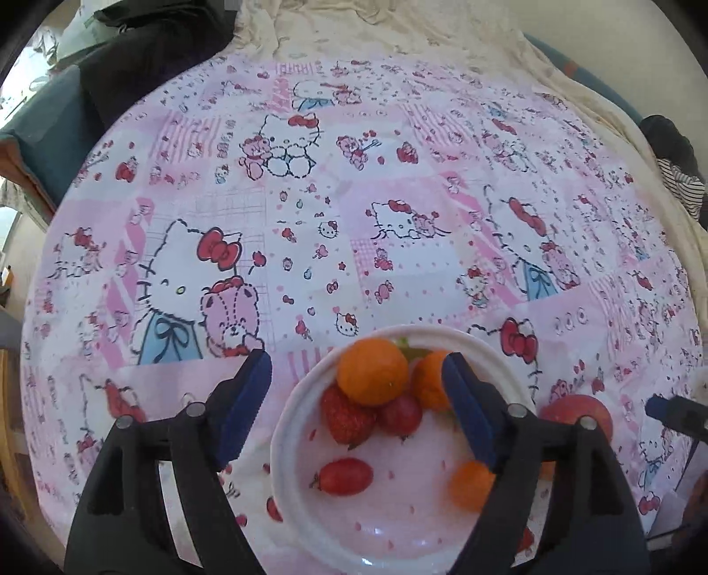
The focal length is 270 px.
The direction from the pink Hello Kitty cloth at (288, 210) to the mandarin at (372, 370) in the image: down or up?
down

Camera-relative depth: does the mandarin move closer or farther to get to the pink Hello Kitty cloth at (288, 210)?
farther

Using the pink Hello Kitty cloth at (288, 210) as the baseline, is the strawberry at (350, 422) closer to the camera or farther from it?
closer

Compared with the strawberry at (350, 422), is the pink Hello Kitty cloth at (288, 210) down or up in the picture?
up

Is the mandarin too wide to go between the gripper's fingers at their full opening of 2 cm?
Yep.

